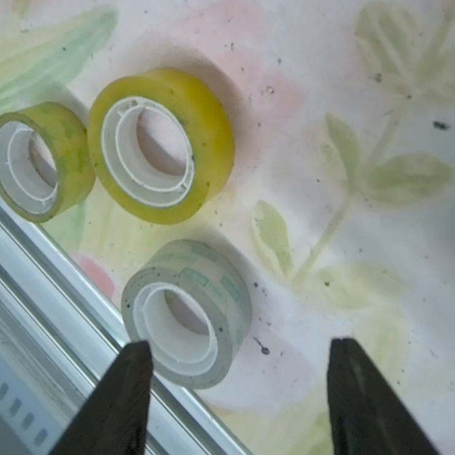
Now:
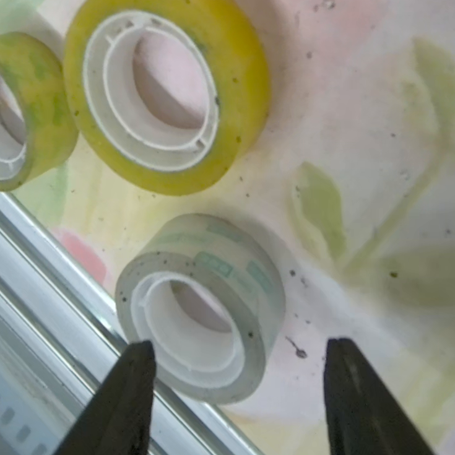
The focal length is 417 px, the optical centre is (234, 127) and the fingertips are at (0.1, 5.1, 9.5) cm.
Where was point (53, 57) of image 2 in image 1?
[79, 122]
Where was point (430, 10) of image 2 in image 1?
[334, 96]
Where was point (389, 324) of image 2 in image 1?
[327, 323]
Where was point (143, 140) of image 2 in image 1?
[143, 184]
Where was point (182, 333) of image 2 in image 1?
[171, 334]
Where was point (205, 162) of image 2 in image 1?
[185, 200]
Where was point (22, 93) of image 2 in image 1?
[56, 149]
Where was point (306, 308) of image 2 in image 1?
[267, 312]
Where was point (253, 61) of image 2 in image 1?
[218, 130]
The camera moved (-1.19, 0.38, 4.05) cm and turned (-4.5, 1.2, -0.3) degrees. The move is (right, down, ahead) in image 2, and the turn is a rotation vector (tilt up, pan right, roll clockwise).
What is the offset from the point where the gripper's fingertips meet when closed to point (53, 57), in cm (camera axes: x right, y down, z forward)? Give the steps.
Match in image 1: (79, 122)
Lens distortion: small, but non-square pixels can throw off triangulation
Estimated depth ≈ 12.6 cm
Right of the camera = (x - centre x) · depth / focal length = (53 - 234) · 12.6 / 417 = -5.5 cm
Down from the camera = (y - centre y) · depth / focal length = (57 - 127) · 12.6 / 417 = -2.1 cm
From the fingertips = (right, down, depth) - fingertips = (-5.5, -2.1, 12.6) - (0.1, 5.1, 9.5) = (-5.6, -7.2, 3.1) cm
Between the fingers? no
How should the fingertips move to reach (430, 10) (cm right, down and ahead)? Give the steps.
Match in image 1: (334, 96)
Lens distortion: small
Corrected for the turn = (334, 96) rotated by (4.5, -1.2, 0.3) degrees = (326, 64)
Shift in x = 326 - 430 = -104 px
Pixels from centre = 326 - 234 = 92 px
Depth = (focal length · move right - pixels from centre · move ahead) / shift = (417 · (-1.19) - 92 · 4.05) / (-104) = (-496.23 - 372.6) / (-104) = -868.83 / (-104) = 8.4 cm
Right of the camera = (x - centre x) · depth / focal length = (430 - 234) · 8.4 / 417 = 3.9 cm
Down from the camera = (y - centre y) · depth / focal length = (10 - 127) · 8.4 / 417 = -2.4 cm
From the fingertips = (right, down, depth) - fingertips = (3.9, -2.4, 8.4) - (0.1, 5.1, 9.5) = (3.8, -7.5, -1.1) cm
Between the fingers? no
